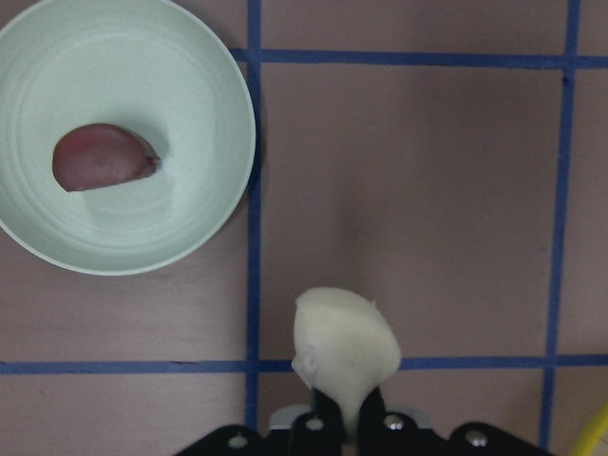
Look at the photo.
### In this picture, how far from the camera is the point at x=514, y=259?
The camera is 34.9 centimetres from the point at x=514, y=259.

### Depth reading at the point at x=170, y=174?
Its depth is about 32.7 centimetres.

### Estimate depth: the point at x=378, y=147.
Approximately 33.6 centimetres.

### What's the camera's distance to the point at x=486, y=125?
It's roughly 34.0 centimetres from the lens.

